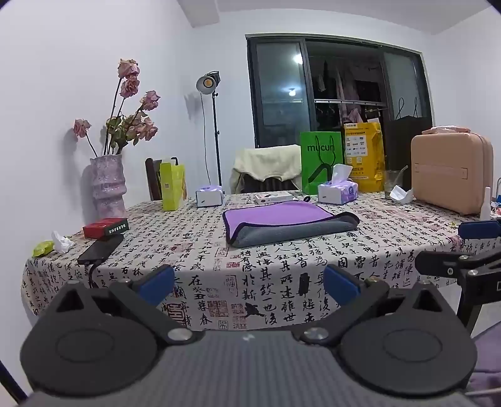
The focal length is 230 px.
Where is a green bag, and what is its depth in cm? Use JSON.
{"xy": [321, 147], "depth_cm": 95.3}
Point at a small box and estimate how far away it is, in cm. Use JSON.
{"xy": [343, 193], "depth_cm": 73.9}
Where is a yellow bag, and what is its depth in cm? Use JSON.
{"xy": [364, 150], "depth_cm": 92.3}
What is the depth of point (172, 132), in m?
1.634
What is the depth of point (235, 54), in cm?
218.4
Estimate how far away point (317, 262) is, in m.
0.367
